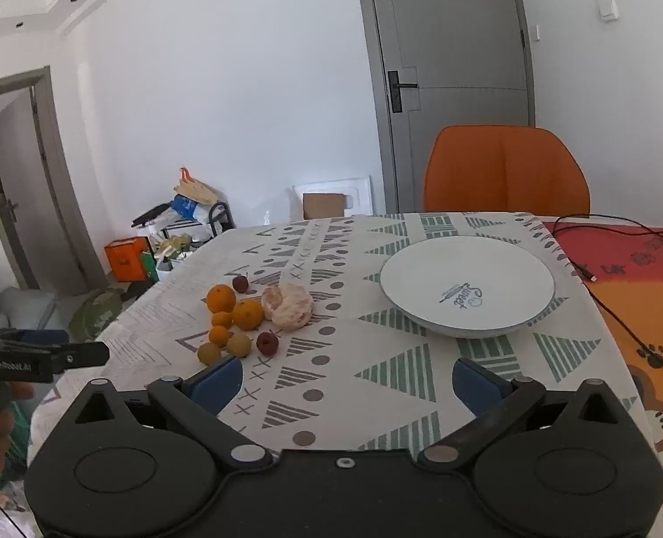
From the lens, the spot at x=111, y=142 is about 1990 mm away.
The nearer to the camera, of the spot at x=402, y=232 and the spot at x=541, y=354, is the spot at x=541, y=354.
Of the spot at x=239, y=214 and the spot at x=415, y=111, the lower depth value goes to the spot at x=415, y=111.
